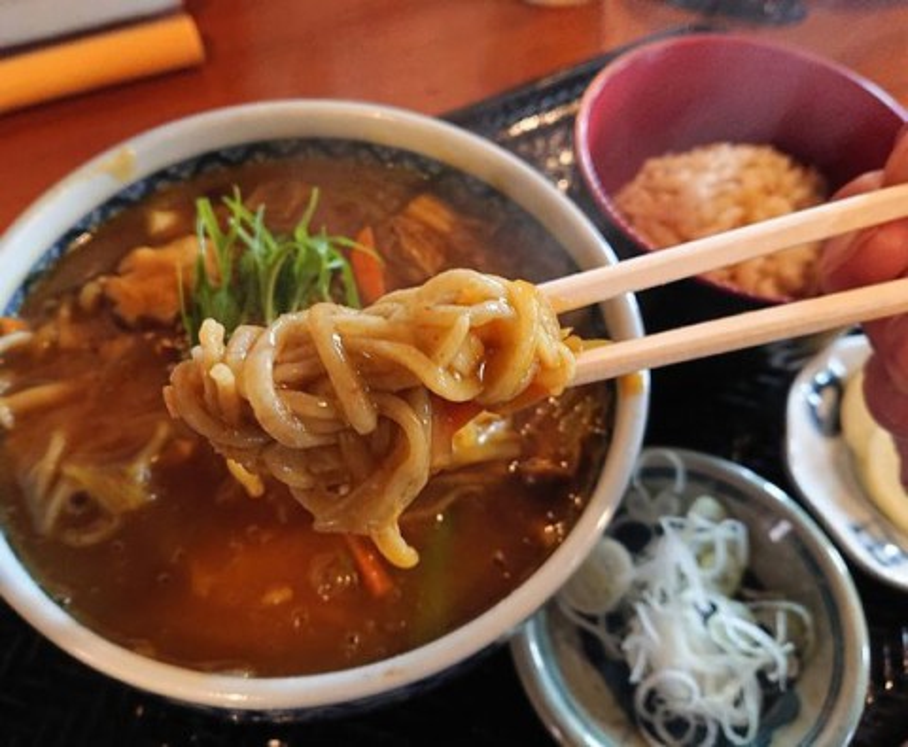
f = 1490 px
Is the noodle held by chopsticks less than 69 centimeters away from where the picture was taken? yep
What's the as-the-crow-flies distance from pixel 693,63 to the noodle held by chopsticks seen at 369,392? 23.2 centimeters
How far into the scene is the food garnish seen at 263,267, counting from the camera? 44.9 centimeters
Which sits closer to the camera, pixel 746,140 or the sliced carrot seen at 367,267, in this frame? the sliced carrot seen at 367,267
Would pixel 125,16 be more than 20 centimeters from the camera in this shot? yep
